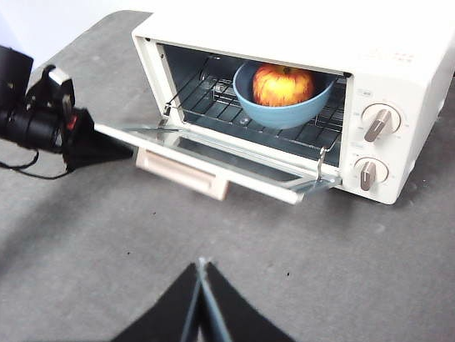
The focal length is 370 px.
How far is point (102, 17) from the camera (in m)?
1.045
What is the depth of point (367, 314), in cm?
41.3
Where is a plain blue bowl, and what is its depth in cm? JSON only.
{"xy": [283, 117], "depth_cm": 44.2}
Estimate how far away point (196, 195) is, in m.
0.571
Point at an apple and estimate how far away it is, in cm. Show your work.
Location: (280, 85)
Opposite edges: (252, 83), (314, 88)
Size in pixels = √((314 − 252)² + (88 − 83)²) = 62 px
Real size ≈ 7.4 cm
Depth = focal length × real size ÷ size in pixels = 370 × 7.4 ÷ 62 = 44.2 cm
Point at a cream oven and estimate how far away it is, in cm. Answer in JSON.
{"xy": [391, 58], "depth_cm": 35.0}
